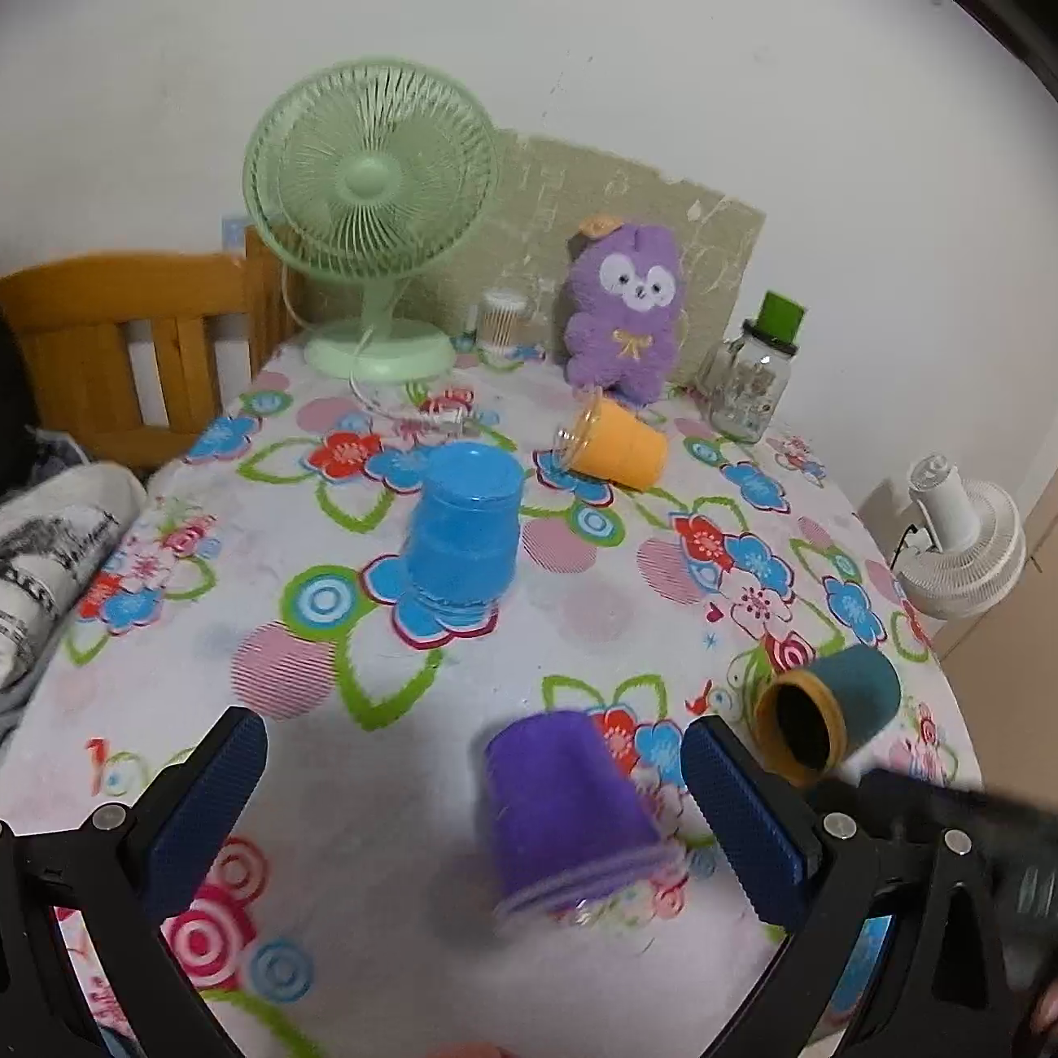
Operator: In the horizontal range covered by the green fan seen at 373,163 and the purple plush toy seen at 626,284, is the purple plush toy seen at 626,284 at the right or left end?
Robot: Right
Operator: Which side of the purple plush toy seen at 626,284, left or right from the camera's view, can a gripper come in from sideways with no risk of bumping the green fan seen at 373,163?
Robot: Right
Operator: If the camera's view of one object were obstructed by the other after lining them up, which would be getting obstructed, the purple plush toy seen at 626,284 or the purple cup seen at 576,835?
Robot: The purple plush toy
